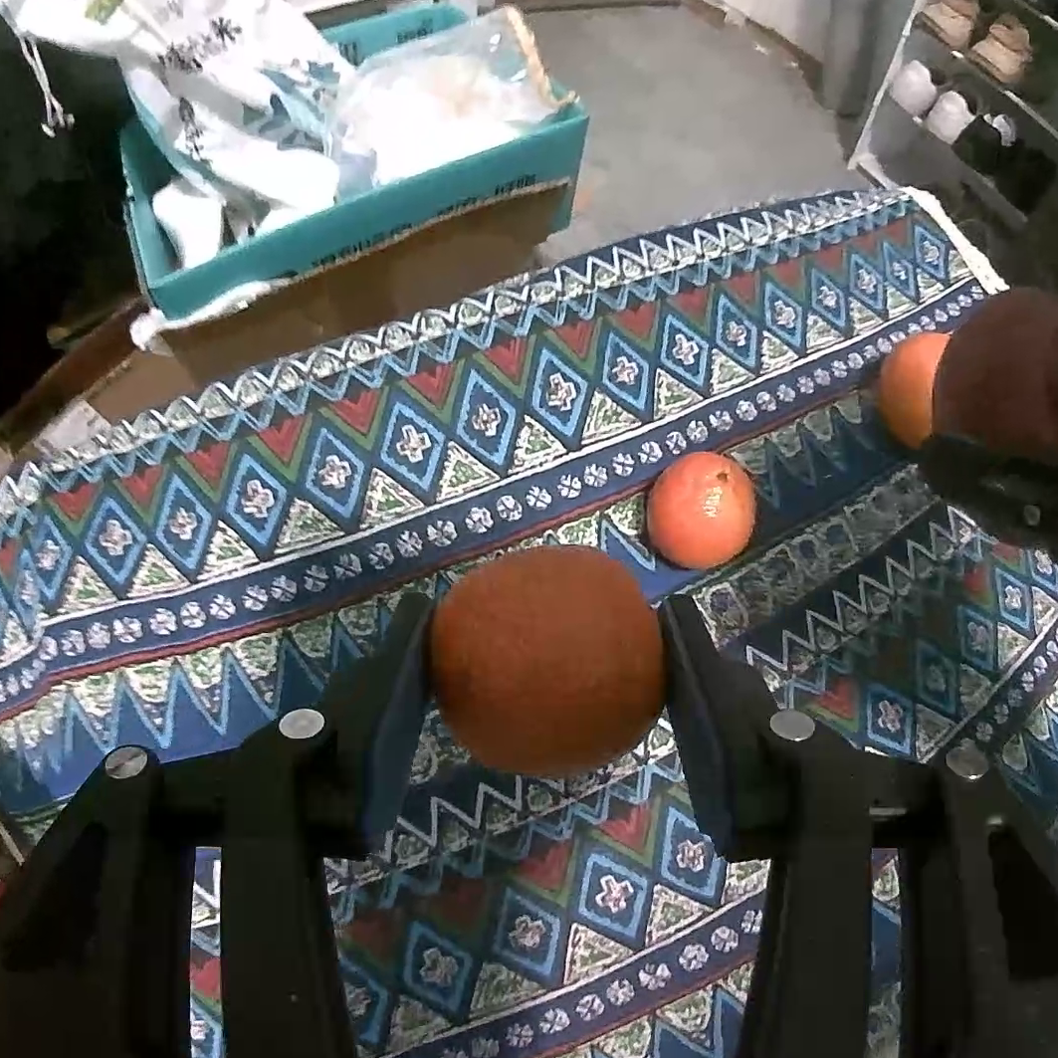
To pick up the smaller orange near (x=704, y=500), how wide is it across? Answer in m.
0.043 m

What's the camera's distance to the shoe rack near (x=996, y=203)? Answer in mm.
764 mm

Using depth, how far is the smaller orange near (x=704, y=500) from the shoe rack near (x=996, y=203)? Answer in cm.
99.4 cm

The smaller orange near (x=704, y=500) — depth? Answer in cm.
22.8 cm

